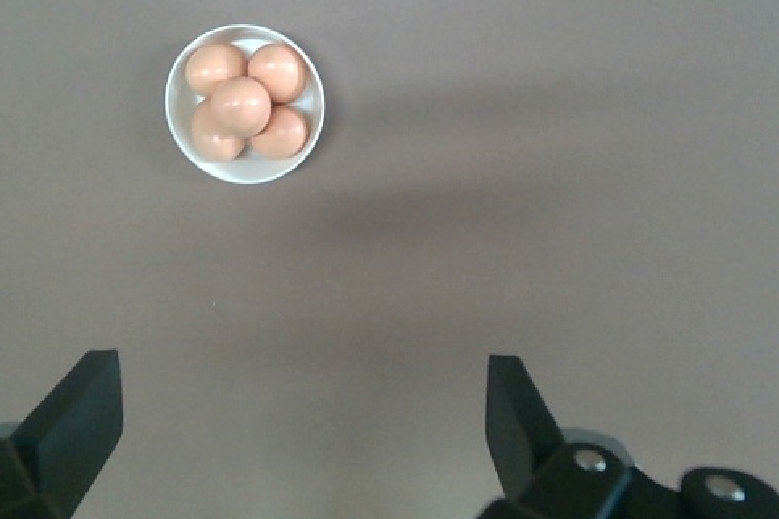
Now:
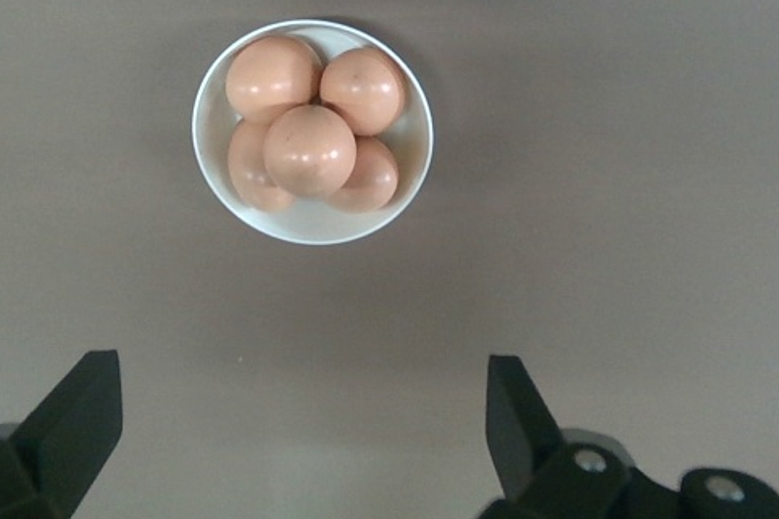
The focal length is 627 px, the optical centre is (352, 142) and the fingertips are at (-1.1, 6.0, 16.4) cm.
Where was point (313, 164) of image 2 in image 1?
[239, 106]
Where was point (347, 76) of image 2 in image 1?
[263, 57]
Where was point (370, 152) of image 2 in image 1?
[285, 112]
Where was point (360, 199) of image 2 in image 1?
[279, 144]
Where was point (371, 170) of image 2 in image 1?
[286, 125]
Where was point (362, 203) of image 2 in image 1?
[280, 151]
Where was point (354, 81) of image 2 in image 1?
[268, 60]
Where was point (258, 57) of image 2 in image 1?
[207, 52]
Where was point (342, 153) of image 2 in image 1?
[260, 103]
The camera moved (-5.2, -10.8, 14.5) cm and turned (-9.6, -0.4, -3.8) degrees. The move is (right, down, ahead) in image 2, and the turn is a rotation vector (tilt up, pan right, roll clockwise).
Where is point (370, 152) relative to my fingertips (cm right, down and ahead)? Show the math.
In image 1: (285, 112)
Lens distortion: small
With the camera's turn undone = (285, 112) rotated by (9.6, 0.4, 3.8) degrees = (294, 1)
Disparity in y = 1 - 152 = -151 px
Pixels from centre = 1 - 142 = -141 px
Depth = (focal length * move down - pixels from centre * move ahead) / disparity = (627 * (-10.8) - (-141) * 14.5) / (-151) = (-6771.6 - (-2044.5)) / (-151) = -4727.1 / (-151) = 31.3 cm
Right of the camera = (x - centre x) * depth / focal length = (370 - 352) * 31.3 / 627 = 0.9 cm
Down from the camera = (y - centre y) * depth / focal length = (152 - 142) * 31.3 / 627 = 0.5 cm
From the fingertips = (right, down, depth) - fingertips = (0.9, 0.5, 31.3) - (-1.1, 6.0, 16.4) = (2.0, -5.5, 14.9) cm
Between the fingers? no
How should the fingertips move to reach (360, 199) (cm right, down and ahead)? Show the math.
In image 1: (279, 144)
Lens distortion: small
With the camera's turn undone = (279, 144) rotated by (9.6, 0.4, 3.8) degrees = (286, 33)
Disparity in y = 33 - 199 = -166 px
Pixels from centre = 33 - 142 = -109 px
Depth = (focal length * move down - pixels from centre * move ahead) / disparity = (627 * (-10.8) - (-109) * 14.5) / (-166) = (-6771.6 - (-1580.5)) / (-166) = -5191.1 / (-166) = 31.3 cm
Right of the camera = (x - centre x) * depth / focal length = (360 - 352) * 31.3 / 627 = 0.4 cm
Down from the camera = (y - centre y) * depth / focal length = (199 - 142) * 31.3 / 627 = 2.8 cm
From the fingertips = (right, down, depth) - fingertips = (0.4, 2.8, 31.3) - (-1.1, 6.0, 16.4) = (1.5, -3.2, 14.9) cm
Between the fingers? no
